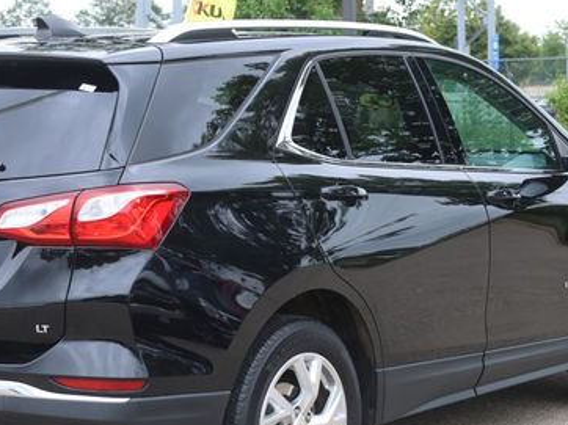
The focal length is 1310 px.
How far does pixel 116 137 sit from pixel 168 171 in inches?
7.6

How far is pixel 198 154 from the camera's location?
165 inches

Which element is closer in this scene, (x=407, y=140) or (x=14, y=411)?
(x=14, y=411)

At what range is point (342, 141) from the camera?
4.78 meters

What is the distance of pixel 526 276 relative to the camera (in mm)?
5528

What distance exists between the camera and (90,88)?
4.16 meters

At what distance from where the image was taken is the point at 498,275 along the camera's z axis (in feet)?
17.5

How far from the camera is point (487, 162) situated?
217 inches

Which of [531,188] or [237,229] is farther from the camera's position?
[531,188]

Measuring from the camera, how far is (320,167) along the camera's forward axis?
4.59 meters

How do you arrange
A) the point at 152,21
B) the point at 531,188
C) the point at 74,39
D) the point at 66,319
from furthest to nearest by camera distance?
1. the point at 152,21
2. the point at 531,188
3. the point at 74,39
4. the point at 66,319

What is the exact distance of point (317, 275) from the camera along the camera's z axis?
4.41 metres

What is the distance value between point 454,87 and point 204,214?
6.00ft

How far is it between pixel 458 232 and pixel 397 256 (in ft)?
1.38

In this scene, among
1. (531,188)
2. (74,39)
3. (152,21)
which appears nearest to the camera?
(74,39)

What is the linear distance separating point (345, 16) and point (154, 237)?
1062cm

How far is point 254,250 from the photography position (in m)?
4.20

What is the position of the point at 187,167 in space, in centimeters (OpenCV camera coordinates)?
(-30, -14, 411)

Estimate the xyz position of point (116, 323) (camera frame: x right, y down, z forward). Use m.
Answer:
(-0.50, 0.33, 3.88)

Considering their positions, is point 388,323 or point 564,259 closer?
point 388,323

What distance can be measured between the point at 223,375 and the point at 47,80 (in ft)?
3.63

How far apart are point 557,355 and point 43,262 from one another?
2734mm

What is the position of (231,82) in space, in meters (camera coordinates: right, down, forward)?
(-0.18, -0.44, 4.47)
